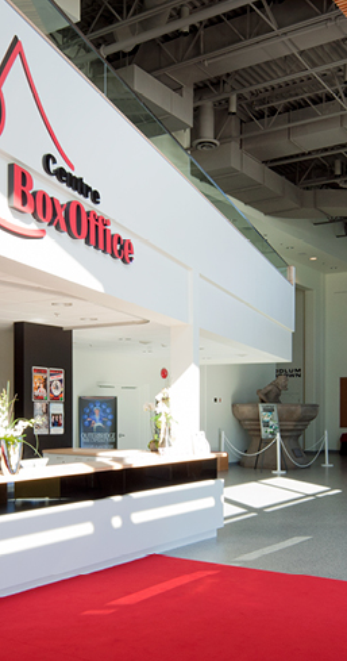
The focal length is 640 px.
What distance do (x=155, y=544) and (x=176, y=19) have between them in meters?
7.02

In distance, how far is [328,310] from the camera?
22667mm

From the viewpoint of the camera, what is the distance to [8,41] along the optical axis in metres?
4.40

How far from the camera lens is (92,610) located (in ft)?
16.0

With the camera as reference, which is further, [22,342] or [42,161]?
[22,342]

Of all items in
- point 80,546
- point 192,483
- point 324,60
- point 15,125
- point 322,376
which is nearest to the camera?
point 15,125

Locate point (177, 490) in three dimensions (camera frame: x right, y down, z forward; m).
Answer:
(0.05, 1.79, 7.24)

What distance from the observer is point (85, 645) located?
13.5 ft

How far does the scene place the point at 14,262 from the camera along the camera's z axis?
4546 millimetres

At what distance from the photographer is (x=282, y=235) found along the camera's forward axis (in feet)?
56.2

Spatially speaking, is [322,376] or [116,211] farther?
[322,376]

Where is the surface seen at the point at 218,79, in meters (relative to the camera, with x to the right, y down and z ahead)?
(0.84, -4.73, 11.84)

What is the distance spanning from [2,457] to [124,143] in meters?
3.17

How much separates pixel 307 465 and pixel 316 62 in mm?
9758

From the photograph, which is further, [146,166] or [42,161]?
[146,166]

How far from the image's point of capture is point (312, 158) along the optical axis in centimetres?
1585

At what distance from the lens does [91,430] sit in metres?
13.3

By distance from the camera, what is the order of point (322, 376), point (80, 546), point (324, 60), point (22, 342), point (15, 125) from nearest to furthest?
point (15, 125) → point (80, 546) → point (22, 342) → point (324, 60) → point (322, 376)

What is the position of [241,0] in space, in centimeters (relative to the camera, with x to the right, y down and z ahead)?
(87, -426, 810)

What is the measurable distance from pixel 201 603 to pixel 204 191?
18.4ft

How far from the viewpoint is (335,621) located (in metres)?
4.63

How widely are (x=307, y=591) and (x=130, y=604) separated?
1.56 meters

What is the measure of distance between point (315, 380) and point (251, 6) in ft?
49.1
